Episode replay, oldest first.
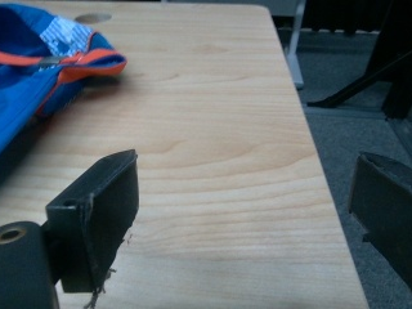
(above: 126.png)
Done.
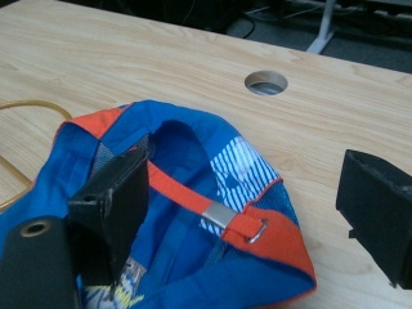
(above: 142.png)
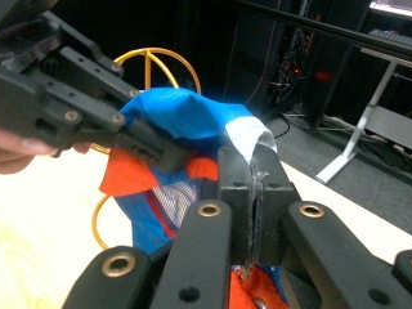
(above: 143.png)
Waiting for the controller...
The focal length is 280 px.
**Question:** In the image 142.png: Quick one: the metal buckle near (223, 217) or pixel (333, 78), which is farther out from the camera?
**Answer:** Pixel (333, 78).

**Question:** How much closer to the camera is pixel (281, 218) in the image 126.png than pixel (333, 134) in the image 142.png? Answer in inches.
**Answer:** 4.5 inches.

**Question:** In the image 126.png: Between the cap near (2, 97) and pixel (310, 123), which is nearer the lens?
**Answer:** The cap near (2, 97).

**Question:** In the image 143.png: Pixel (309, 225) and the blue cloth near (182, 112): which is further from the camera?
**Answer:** The blue cloth near (182, 112).

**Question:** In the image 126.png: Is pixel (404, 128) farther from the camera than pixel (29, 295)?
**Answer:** Yes.

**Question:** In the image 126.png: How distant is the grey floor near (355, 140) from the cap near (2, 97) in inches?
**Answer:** 46.6 inches.

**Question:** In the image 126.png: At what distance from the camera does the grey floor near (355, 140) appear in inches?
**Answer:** 43.7 inches.

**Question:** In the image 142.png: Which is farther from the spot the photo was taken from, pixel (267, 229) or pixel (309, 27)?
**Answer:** Pixel (309, 27).

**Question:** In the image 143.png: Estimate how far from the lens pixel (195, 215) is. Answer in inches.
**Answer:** 2.8 inches.

